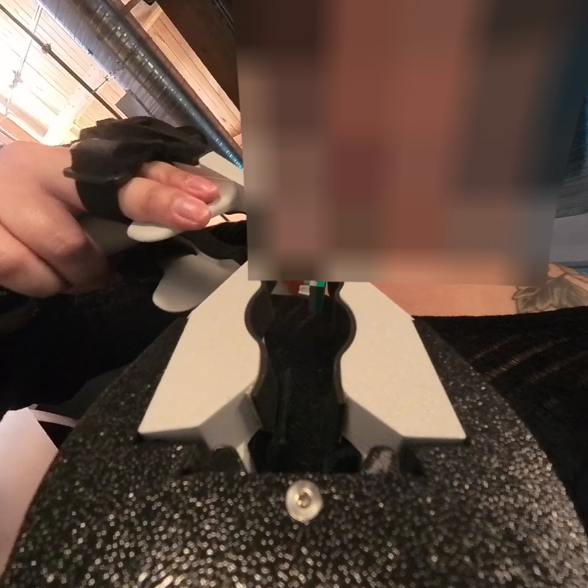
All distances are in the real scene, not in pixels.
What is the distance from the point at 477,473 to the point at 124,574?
5.9 centimetres

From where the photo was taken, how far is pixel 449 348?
84mm

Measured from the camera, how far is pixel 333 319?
10.9 centimetres

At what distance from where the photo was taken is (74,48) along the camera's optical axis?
303.8cm

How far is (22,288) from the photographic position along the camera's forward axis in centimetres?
15.7

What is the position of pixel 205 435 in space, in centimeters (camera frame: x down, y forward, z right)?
(2.9, 6.5, -1.8)

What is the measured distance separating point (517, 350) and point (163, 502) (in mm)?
208

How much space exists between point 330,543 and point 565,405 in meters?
0.194

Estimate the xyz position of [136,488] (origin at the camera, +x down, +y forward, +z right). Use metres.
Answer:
(0.034, 0.056, -0.028)

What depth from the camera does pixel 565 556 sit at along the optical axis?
1.85 inches

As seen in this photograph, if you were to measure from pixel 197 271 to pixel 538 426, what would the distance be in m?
0.205

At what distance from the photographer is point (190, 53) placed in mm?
2771

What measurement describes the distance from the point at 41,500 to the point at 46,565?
1.1 centimetres

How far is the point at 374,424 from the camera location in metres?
0.066

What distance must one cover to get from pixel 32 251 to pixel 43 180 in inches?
1.35

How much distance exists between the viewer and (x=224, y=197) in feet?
0.458

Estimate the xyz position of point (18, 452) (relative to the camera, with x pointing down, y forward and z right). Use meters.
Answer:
(0.162, 0.324, -0.283)

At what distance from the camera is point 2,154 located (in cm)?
14.6
